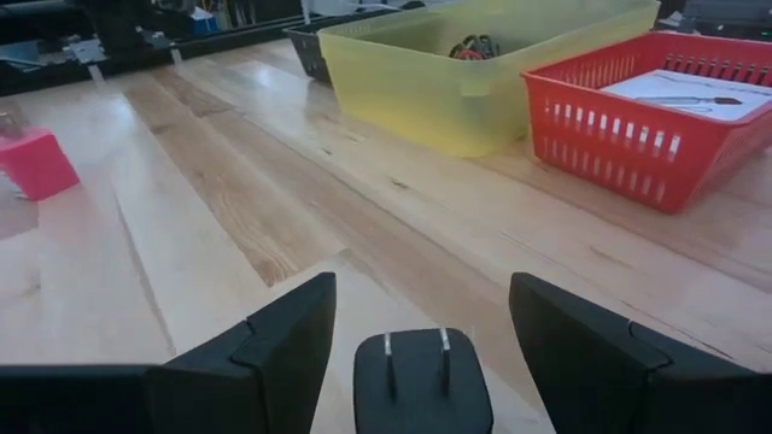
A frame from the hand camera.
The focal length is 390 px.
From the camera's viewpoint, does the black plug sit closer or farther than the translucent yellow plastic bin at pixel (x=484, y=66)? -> closer
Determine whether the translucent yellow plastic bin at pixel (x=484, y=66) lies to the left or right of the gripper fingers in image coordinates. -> right
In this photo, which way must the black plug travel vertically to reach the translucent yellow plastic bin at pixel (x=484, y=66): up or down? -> up
